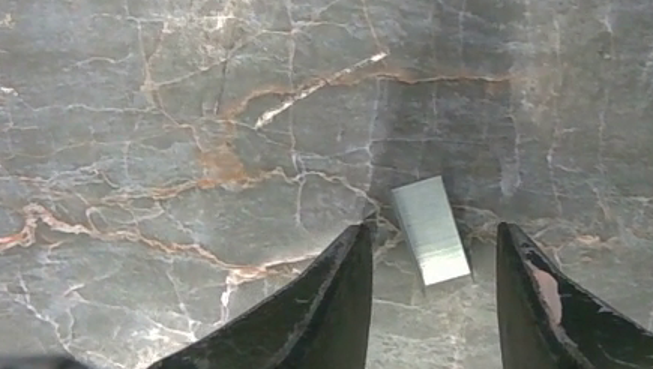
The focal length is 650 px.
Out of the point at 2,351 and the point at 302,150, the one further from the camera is the point at 2,351.
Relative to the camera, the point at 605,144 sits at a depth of 5.5 inches.
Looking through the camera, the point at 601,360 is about 2.8 inches away.
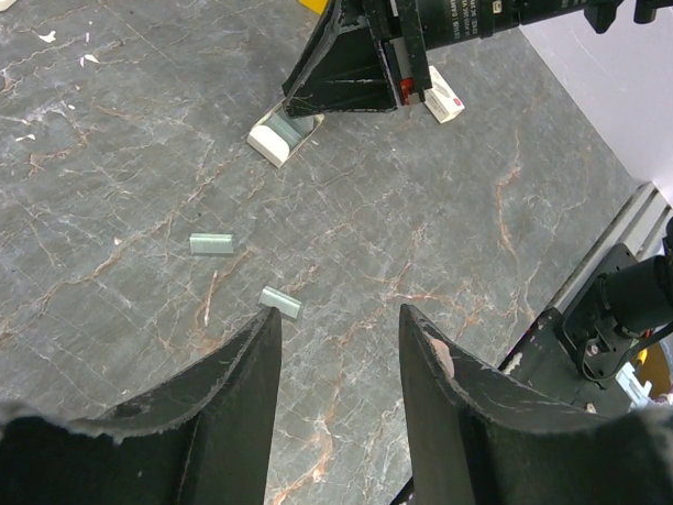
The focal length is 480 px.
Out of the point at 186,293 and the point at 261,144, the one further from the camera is the point at 261,144.
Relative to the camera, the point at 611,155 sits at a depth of 25.4 inches.
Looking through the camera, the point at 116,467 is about 1.9 inches away.
